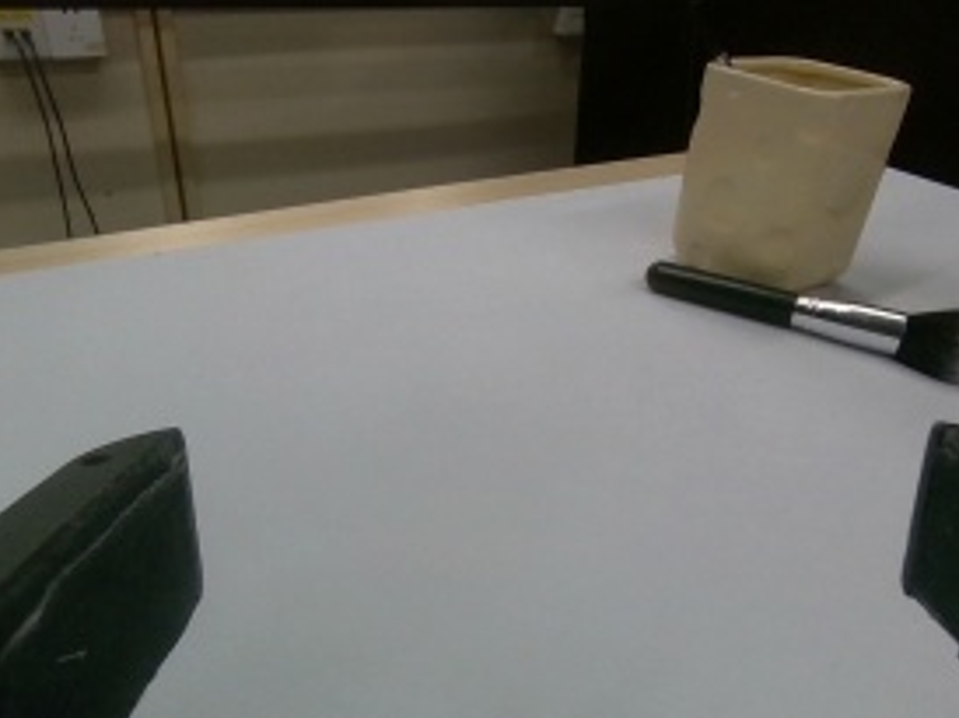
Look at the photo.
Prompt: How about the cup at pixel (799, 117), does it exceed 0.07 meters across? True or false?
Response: True

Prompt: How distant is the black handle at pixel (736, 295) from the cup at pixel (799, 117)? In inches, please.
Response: 3.5 inches

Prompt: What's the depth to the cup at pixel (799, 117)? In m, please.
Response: 0.356 meters

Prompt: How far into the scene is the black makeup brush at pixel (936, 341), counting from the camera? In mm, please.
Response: 347 millimeters

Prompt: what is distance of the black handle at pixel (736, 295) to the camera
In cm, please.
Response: 38.9 centimeters

